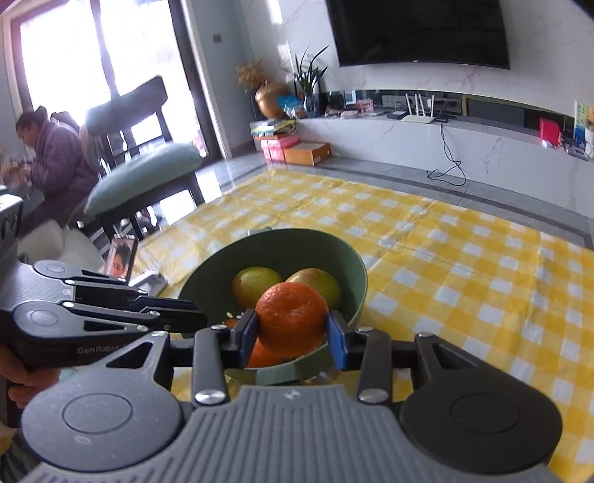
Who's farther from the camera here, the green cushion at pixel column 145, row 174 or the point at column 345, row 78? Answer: The point at column 345, row 78.
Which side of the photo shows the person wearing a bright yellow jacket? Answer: Left, but the jacket is purple.
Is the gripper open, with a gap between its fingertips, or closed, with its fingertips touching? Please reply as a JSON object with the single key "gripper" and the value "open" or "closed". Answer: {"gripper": "open"}
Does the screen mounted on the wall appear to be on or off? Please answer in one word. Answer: Off
